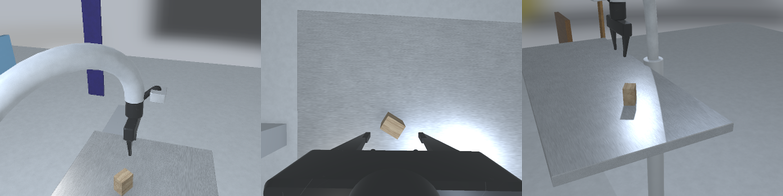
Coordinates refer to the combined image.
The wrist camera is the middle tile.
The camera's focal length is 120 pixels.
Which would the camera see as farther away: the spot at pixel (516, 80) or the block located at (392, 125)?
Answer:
spot at pixel (516, 80)
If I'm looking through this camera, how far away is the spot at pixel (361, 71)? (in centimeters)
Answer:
32.2
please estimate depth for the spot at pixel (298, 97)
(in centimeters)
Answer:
32.0
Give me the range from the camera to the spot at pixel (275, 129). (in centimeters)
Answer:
109.7
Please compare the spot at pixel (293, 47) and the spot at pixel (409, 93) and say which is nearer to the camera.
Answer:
spot at pixel (409, 93)
